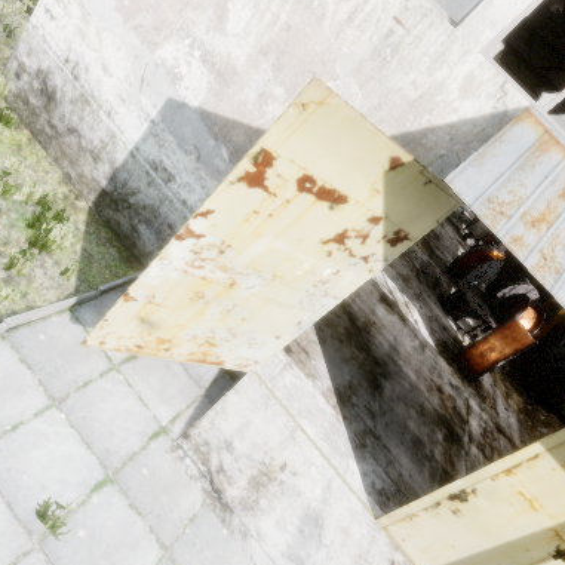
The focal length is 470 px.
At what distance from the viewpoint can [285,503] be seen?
6.45m

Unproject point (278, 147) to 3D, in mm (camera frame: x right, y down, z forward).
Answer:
(-53, -1166, 4041)

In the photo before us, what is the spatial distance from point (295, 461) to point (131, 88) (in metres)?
5.99

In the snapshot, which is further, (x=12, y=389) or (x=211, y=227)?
(x=12, y=389)

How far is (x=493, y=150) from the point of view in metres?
4.60

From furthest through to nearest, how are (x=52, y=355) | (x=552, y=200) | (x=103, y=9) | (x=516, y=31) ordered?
1. (x=516, y=31)
2. (x=103, y=9)
3. (x=52, y=355)
4. (x=552, y=200)

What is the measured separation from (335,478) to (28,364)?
181 inches

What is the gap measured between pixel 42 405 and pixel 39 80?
542 cm

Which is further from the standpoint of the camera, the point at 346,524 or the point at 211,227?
the point at 346,524

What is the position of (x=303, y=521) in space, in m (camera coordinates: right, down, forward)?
(0.25, 3.16, 6.48)

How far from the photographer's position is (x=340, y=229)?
5.23 meters

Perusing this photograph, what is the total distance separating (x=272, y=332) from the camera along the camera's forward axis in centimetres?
653

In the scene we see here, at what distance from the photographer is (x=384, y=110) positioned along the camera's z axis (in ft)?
18.8

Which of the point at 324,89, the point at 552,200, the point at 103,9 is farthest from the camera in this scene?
the point at 103,9

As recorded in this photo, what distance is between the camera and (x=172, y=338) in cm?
582

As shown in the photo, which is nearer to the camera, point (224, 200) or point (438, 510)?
point (224, 200)

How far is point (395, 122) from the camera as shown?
225 inches

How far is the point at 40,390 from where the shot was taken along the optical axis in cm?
510

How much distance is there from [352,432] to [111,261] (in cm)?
490

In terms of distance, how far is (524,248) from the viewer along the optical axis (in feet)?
13.8

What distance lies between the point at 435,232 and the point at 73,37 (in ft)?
75.9

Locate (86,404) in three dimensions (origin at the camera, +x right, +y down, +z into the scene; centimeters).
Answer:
(-230, 141, 541)

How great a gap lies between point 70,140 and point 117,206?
1.38m
